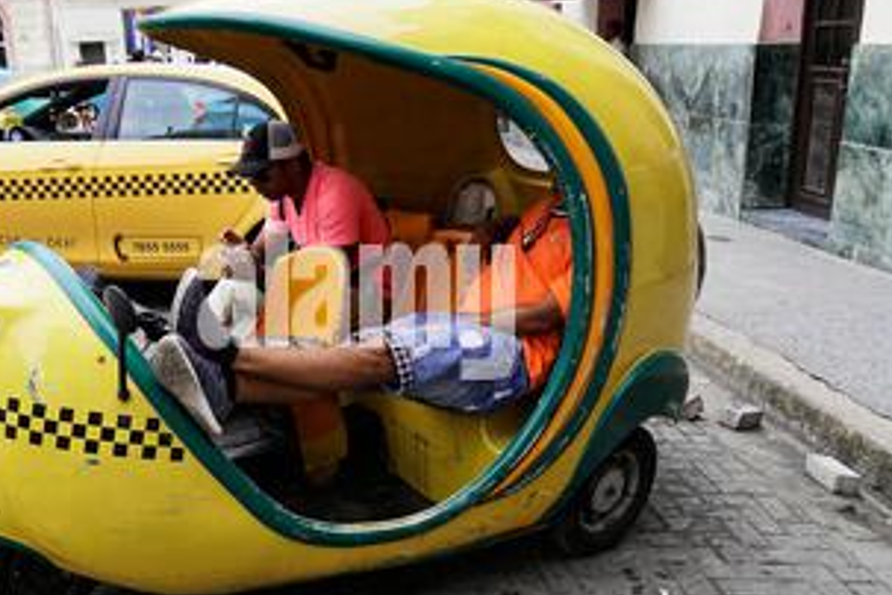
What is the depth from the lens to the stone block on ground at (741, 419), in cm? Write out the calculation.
Edges: (720, 417), (764, 417)
Real span across the view ≈ 20.4 cm
Span in the image = 764 - 720 = 44 px
Focal length ≈ 960 px
Distance = focal length · real span / span in the image = 960 · 20.4 / 44 = 445.1 cm
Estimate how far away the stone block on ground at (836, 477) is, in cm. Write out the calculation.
Edges: (805, 457), (859, 493)
Real span across the view ≈ 26.2 cm
Span in the image = √((859 - 805)² + (493 - 457)²) = 65 px
Distance = focal length · real span / span in the image = 960 · 26.2 / 65 = 387.0 cm
